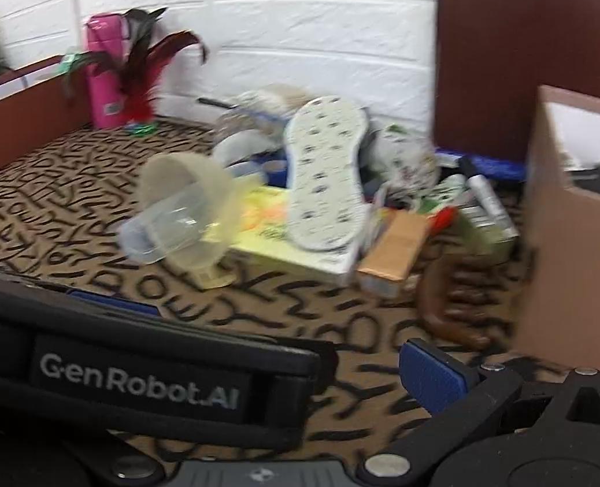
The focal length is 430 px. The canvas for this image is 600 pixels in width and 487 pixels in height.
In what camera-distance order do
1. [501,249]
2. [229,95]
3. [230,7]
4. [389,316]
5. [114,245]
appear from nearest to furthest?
[389,316] < [501,249] < [114,245] < [230,7] < [229,95]

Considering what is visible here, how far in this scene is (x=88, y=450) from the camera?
61mm

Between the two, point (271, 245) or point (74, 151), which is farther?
point (74, 151)

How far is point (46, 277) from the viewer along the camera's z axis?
323 millimetres

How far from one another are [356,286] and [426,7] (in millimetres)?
339

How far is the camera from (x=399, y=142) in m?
0.39

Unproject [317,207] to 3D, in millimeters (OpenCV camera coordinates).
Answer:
(13, -28, 334)

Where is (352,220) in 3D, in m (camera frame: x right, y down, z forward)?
(0.039, -0.017, 0.318)

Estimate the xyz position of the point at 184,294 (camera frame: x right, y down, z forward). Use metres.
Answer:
(-0.086, 0.039, 0.313)

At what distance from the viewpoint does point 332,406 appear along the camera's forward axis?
233 mm

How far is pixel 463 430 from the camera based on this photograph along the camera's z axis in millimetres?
69

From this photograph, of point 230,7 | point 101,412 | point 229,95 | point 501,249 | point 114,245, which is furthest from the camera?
point 229,95

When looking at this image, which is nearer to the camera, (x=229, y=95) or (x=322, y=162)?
(x=322, y=162)

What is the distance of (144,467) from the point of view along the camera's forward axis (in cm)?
5.6

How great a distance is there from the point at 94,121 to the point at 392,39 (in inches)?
19.96

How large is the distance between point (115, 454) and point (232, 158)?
443mm

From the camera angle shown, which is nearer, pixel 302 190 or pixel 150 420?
pixel 150 420

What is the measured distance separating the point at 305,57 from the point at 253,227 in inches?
12.14

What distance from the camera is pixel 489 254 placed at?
12.73 inches

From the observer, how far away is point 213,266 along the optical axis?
0.34 meters

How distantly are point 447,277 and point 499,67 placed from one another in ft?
0.87

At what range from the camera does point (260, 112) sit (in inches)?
17.51
